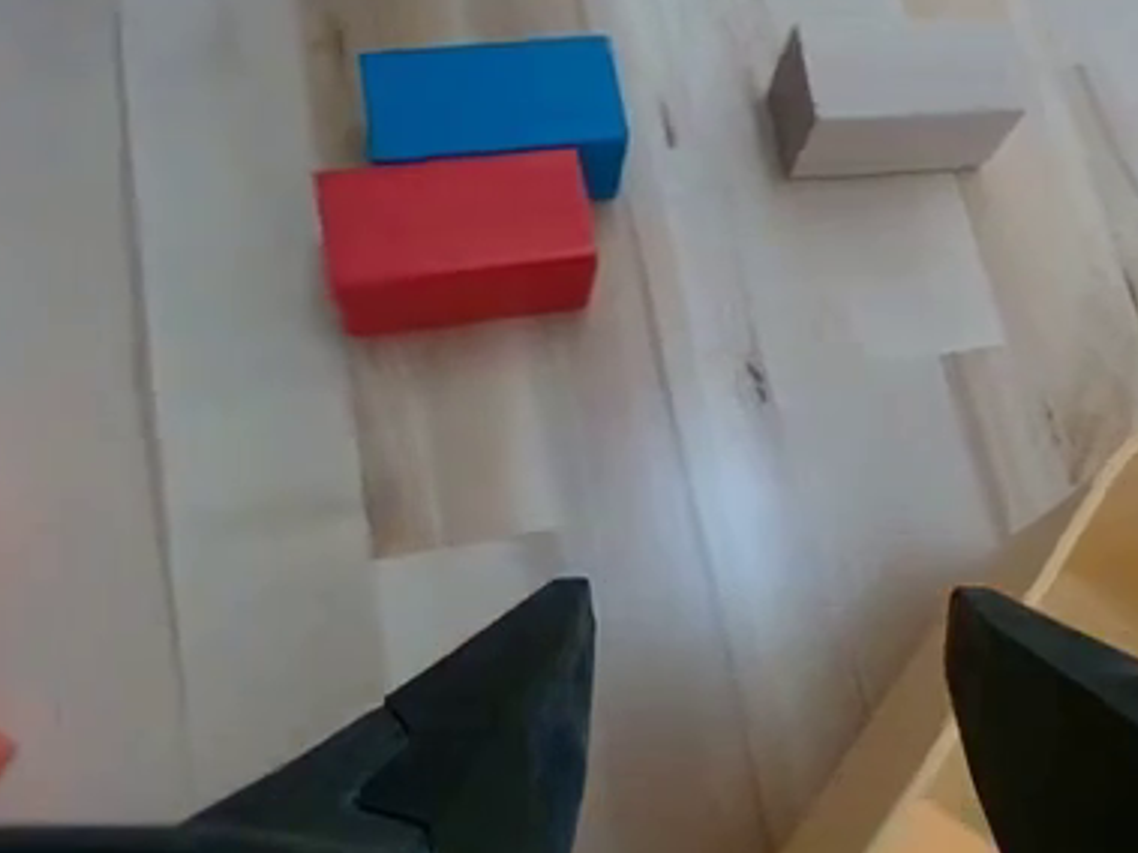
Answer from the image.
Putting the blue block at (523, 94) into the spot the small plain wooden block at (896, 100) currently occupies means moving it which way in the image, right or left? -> right
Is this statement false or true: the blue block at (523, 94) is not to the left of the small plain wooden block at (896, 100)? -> false
